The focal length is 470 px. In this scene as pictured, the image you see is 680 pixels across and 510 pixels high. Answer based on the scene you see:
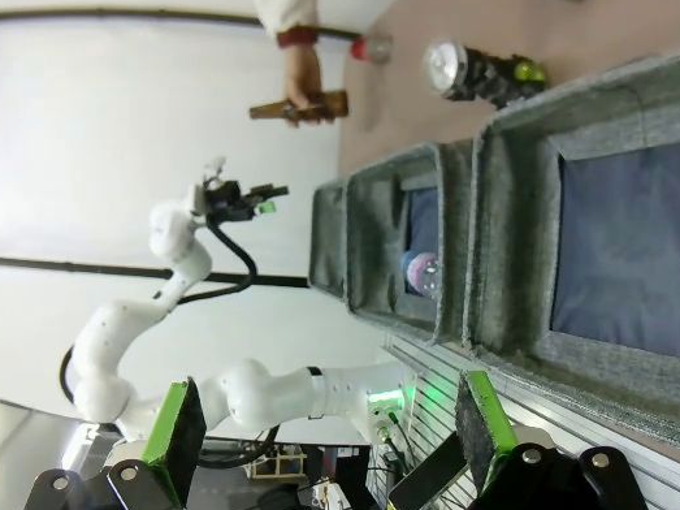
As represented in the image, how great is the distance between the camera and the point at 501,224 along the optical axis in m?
0.416

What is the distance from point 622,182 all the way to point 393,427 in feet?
2.581

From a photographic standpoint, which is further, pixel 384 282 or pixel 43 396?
pixel 43 396

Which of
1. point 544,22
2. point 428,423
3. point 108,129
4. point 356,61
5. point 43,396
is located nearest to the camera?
point 544,22

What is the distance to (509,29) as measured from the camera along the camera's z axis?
498mm

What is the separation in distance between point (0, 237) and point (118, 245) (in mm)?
422

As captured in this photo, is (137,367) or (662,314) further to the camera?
(137,367)

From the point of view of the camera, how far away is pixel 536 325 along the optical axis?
423 mm

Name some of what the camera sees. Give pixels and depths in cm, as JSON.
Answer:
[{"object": "dark can", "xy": [473, 69], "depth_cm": 39.8}]

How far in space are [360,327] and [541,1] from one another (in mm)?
1263

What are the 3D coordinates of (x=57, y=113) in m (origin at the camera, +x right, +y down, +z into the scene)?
(-0.942, -0.476, 1.344)

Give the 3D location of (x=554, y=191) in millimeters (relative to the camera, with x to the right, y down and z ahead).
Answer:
(203, -59, 414)

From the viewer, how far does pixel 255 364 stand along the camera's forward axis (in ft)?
3.187

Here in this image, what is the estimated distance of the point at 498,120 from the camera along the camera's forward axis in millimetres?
387

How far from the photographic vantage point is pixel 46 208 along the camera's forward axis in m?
1.313

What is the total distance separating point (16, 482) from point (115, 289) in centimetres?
160.9

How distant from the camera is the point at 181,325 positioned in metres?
1.468

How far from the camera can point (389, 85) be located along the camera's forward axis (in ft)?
2.832
